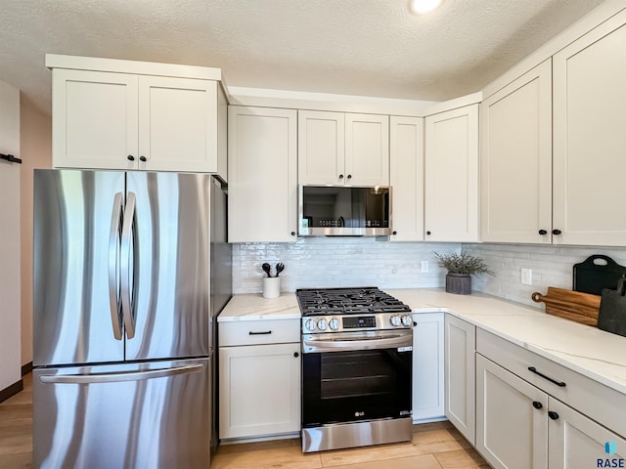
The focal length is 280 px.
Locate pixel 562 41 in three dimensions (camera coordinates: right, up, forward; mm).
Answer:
(1344, 1039, 1494)

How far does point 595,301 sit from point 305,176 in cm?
197

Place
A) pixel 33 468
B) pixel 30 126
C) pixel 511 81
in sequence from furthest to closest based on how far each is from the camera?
pixel 30 126, pixel 511 81, pixel 33 468

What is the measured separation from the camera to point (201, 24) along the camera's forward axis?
5.49ft

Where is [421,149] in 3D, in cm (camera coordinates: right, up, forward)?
(92, 72, 238)

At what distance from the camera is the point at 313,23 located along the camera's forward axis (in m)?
1.65

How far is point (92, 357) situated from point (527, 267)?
115 inches

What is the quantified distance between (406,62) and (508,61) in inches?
29.6

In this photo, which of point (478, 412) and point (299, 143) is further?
point (299, 143)

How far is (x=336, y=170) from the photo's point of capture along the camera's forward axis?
2.27 meters

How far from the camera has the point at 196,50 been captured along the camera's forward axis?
6.31 ft

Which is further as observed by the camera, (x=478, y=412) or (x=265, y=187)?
(x=265, y=187)

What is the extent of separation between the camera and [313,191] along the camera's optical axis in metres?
2.14

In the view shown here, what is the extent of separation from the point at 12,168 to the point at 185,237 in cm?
225

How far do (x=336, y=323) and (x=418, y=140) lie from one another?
1671 millimetres

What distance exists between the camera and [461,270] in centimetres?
249

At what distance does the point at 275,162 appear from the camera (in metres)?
2.21

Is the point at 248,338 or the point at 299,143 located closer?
the point at 248,338

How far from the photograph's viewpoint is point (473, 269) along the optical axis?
2.49m

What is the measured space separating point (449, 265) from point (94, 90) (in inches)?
116

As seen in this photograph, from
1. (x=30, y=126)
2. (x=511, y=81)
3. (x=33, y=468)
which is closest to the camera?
(x=33, y=468)

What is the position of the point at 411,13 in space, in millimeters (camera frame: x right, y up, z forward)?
(554, 1248, 1564)

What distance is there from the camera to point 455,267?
99.2 inches
